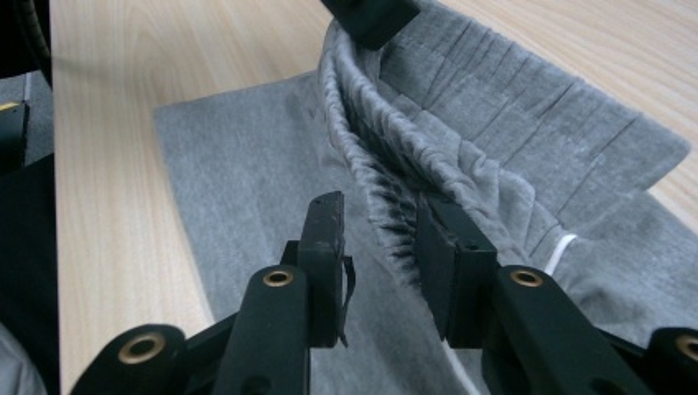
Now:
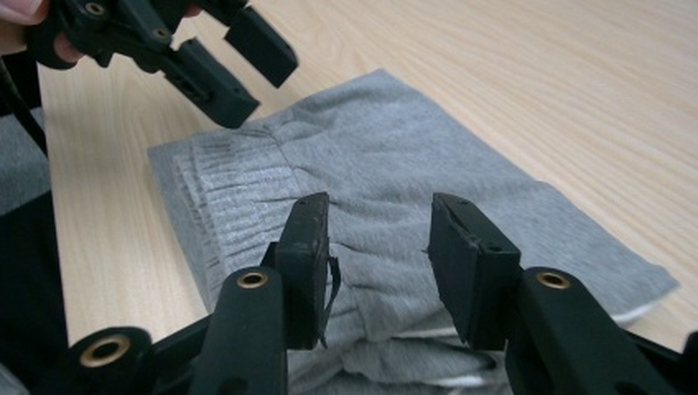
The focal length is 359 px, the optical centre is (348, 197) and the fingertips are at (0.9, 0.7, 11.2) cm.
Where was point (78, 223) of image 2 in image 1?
[78, 187]
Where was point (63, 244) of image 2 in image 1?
[61, 210]
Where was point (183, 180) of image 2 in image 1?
[190, 148]
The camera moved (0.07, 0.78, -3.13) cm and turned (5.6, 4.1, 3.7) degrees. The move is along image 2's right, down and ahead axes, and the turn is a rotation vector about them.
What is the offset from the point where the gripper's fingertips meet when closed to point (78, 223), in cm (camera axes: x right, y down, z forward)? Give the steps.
Match in image 1: (78, 187)
Lens distortion: small
Corrected for the turn = (78, 187) rotated by (-5.6, -4.1, -3.7) degrees = (35, 242)
Parallax in x = 35 - 78 = -43 px
Pixels from centre = 35 - 348 = -313 px
Depth = (focal length * move right - pixels from centre * move ahead) / parallax = (359 * 0.07 - (-313) * (-3.13)) / (-43) = (25.13 - 979.69) / (-43) = -954.56 / (-43) = 22.2 cm
Right of the camera ~ -16.9 cm
Down from the camera ~ 1.6 cm
Offset = (right, down, depth) - fingertips = (-16.9, 1.6, 22.2) - (0.9, 0.7, 11.2) = (-17.8, 0.9, 11.0) cm
Between the fingers? no
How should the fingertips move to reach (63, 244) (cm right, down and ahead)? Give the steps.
Match in image 1: (61, 210)
Lens distortion: small
Corrected for the turn = (61, 210) rotated by (-5.6, -4.1, -3.7) degrees = (15, 268)
Parallax in x = 15 - 63 = -48 px
Pixels from centre = 15 - 348 = -333 px
Depth = (focal length * move right - pixels from centre * move ahead) / parallax = (359 * 0.07 - (-333) * (-3.13)) / (-48) = (25.13 - 1042.29) / (-48) = -1017.16 / (-48) = 21.2 cm
Right of the camera ~ -17.1 cm
Down from the camera ~ 2.8 cm
Offset = (right, down, depth) - fingertips = (-17.1, 2.8, 21.2) - (0.9, 0.7, 11.2) = (-18.0, 2.1, 10.0) cm
Between the fingers? no
